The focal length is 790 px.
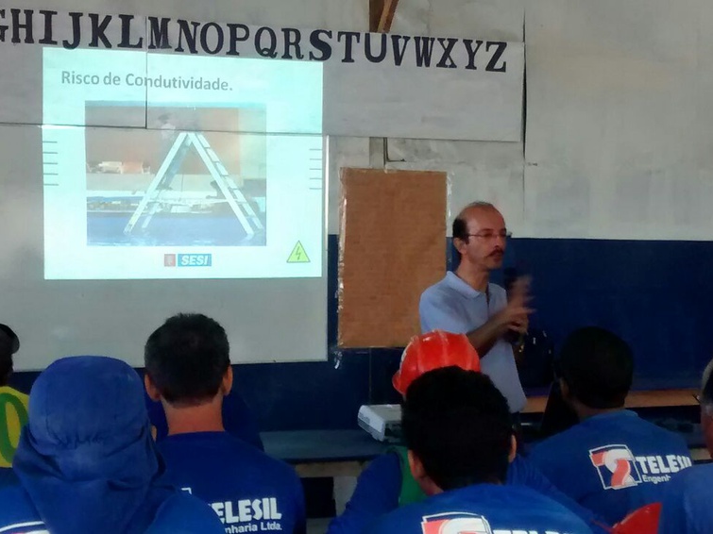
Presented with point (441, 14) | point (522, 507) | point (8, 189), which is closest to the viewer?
point (522, 507)

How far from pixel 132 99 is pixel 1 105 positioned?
1.83 ft

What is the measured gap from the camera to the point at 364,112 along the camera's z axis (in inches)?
152

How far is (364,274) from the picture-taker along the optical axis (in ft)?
12.8

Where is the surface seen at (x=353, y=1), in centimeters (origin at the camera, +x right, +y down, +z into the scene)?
(-1, -131, 390)

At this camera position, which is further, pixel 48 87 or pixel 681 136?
pixel 681 136

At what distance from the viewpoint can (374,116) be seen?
12.7 ft

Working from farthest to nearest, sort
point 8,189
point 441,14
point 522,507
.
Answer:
point 441,14, point 8,189, point 522,507

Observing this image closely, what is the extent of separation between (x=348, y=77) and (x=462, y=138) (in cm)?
66

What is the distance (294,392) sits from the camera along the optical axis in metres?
3.86

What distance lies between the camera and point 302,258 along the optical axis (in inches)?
150

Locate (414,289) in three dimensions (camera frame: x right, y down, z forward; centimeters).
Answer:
(29, 11, 398)

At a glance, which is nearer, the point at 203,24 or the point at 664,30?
the point at 203,24

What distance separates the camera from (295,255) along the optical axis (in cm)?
380

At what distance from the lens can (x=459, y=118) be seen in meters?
4.01

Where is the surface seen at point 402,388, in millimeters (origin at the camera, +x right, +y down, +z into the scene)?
(100, 262, 1712)

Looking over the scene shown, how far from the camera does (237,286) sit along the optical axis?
3741 millimetres

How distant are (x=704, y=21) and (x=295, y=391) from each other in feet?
9.98

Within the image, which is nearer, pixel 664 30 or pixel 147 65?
pixel 147 65

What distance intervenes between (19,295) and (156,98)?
1.08 metres

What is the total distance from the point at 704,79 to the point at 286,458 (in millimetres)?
3100

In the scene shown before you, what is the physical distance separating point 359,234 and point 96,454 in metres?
2.87

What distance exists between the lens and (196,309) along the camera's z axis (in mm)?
3696
